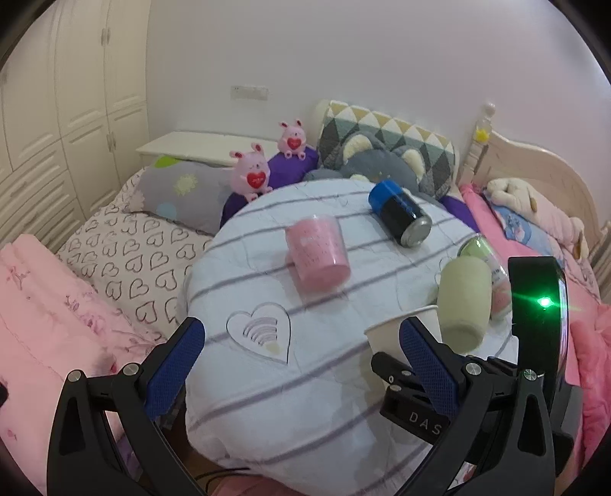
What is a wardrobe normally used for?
It is used for storing clothes.
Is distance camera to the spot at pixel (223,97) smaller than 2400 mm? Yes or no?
Yes
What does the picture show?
A black gripper is holding a white cup over a striped, cushioned surface with other cups and a can, in a bedroom with pink bedding and plush toys.
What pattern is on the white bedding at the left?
Black heart outlines
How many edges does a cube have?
A cube has 12 edges.
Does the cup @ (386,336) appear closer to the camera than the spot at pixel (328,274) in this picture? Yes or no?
Yes
